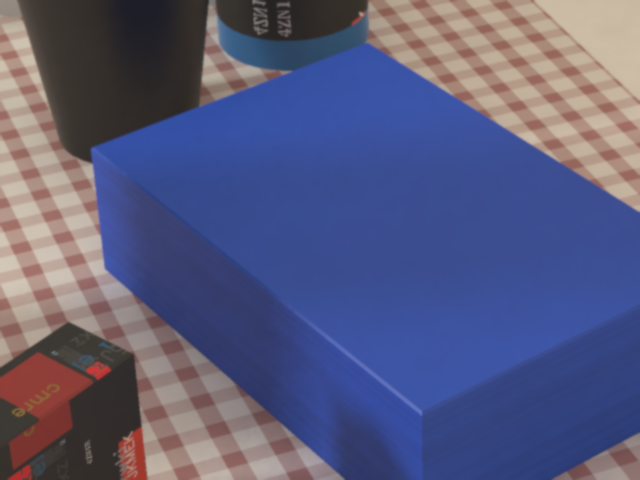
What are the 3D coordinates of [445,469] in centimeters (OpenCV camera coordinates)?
(3.9, 7.2, 64.4)

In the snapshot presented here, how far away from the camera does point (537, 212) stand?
71.4 centimetres

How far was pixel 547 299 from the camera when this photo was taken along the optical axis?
0.671 m

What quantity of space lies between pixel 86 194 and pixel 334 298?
0.193 meters

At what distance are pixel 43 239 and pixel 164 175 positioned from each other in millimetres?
90

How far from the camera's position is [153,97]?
0.834m

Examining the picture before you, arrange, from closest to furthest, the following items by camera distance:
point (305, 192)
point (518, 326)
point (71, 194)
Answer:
1. point (518, 326)
2. point (305, 192)
3. point (71, 194)

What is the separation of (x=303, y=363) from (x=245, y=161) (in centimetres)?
10.0

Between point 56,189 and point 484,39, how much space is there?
0.216 meters

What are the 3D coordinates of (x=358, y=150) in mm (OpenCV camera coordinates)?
(14, -33, 752)

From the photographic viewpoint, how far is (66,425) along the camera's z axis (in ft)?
2.029

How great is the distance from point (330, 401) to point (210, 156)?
4.84 inches

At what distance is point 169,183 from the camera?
738 mm

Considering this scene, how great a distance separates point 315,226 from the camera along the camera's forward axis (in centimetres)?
71.1

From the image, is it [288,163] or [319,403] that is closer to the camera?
[319,403]

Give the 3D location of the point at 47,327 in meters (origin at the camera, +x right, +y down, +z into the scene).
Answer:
(-0.101, 0.032, 0.762)

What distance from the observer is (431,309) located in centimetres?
66.9

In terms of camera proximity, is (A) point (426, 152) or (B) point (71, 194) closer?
(A) point (426, 152)

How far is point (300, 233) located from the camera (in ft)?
2.323

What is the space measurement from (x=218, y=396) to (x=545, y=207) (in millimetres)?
132

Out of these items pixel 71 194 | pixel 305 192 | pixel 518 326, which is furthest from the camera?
pixel 71 194

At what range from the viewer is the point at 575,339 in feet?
2.146
